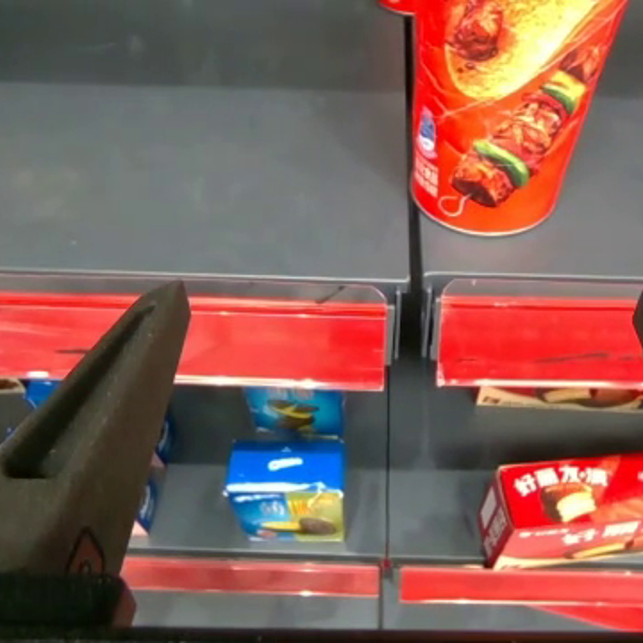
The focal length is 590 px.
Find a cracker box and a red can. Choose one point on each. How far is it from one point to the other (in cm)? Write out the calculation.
Cracker box: pixel (588, 508), depth ~ 44.3 cm
Red can: pixel (509, 52), depth ~ 18.8 cm
Offset across the image ~ 25.8 cm
Depth offset = 44.3 - 18.8 = 25.5 cm
Straight-line distance = sqrt(offset across the image**2 + depth offset**2) = sqrt(25.8**2 + 25.5**2) = 36.3 cm
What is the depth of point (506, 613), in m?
0.53
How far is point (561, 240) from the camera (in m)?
0.24
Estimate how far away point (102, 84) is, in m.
0.32
